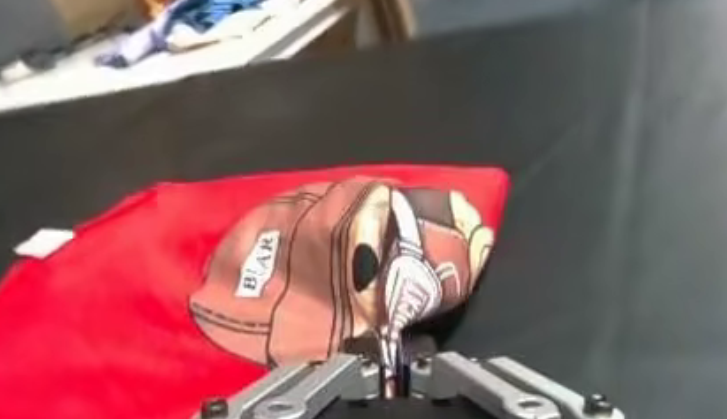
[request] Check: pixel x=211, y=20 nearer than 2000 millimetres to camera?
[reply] Yes
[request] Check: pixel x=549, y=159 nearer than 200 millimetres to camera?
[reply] No
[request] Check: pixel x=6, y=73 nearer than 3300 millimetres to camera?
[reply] Yes
